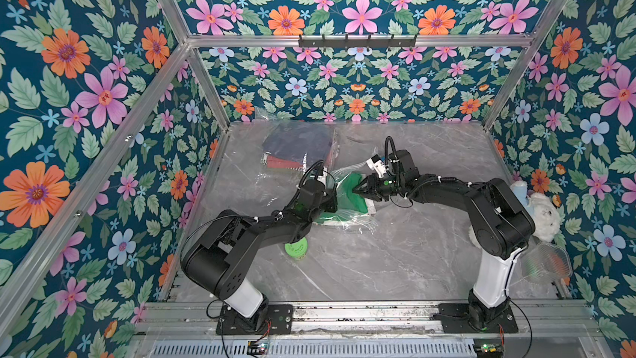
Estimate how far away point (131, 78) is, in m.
0.74
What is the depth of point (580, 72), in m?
0.80
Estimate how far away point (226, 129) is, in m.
1.24
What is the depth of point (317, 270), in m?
0.84
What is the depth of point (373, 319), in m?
0.76
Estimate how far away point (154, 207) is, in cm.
83.0
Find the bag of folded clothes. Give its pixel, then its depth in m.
(287, 145), 1.019 m
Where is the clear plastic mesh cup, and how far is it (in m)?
(544, 262), 0.875 m
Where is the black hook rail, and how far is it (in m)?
(323, 43), 0.940 m
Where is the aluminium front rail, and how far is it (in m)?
(161, 321), 0.762 m
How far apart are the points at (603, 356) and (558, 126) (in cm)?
62.8
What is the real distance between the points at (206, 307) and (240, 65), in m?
0.80
